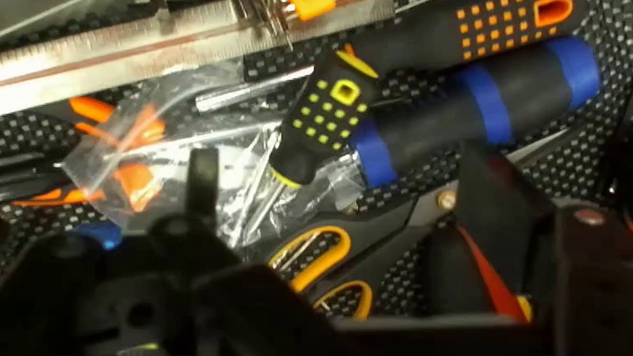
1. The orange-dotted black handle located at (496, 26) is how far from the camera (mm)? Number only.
317
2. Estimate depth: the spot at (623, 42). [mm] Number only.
373
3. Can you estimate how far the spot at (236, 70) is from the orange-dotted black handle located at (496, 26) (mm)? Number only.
135
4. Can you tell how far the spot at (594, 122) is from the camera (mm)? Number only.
383
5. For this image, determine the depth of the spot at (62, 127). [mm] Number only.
324
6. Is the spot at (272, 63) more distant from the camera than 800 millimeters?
no
